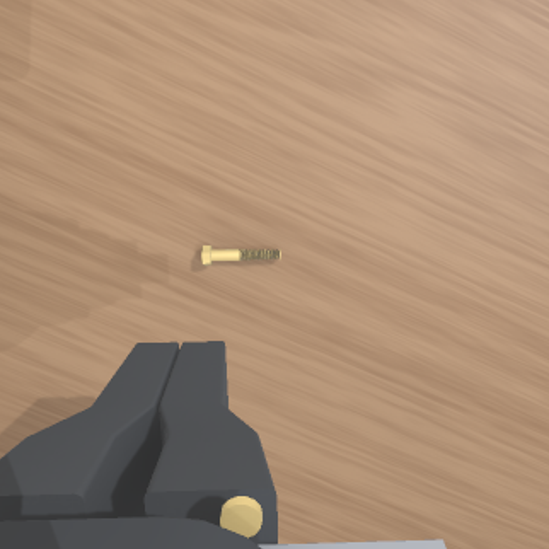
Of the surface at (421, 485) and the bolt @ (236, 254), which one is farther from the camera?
surface at (421, 485)

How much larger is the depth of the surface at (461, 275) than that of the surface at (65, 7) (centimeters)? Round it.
3

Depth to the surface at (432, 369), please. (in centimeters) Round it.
19

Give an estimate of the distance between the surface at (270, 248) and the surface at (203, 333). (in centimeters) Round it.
4

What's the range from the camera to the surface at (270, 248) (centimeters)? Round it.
17

